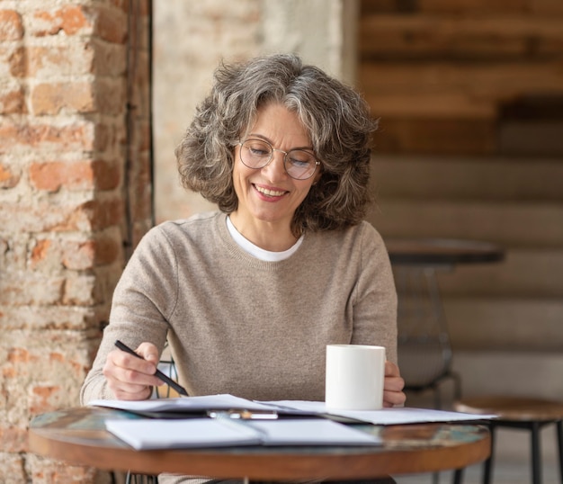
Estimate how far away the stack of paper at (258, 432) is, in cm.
218.9
